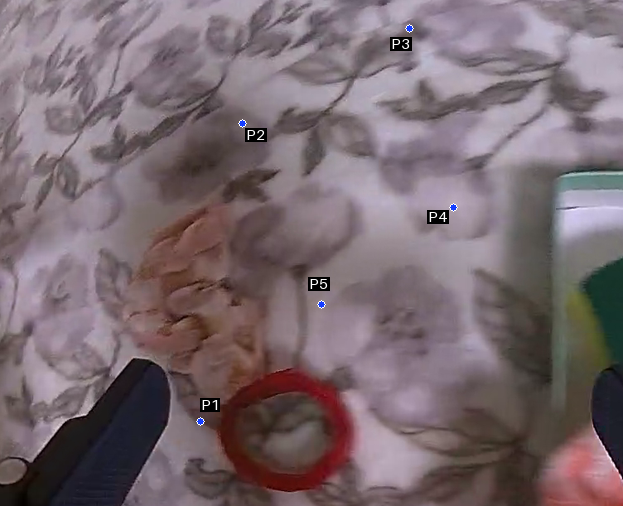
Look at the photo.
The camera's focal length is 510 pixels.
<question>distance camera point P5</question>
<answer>23.4 cm</answer>
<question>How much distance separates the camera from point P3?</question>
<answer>25.4 cm</answer>
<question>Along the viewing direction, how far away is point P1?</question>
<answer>23.4 cm</answer>
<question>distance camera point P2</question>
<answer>27.6 cm</answer>
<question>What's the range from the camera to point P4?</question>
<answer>22.7 cm</answer>
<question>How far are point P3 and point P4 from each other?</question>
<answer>10.5 cm</answer>
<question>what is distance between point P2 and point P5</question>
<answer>11.2 cm</answer>
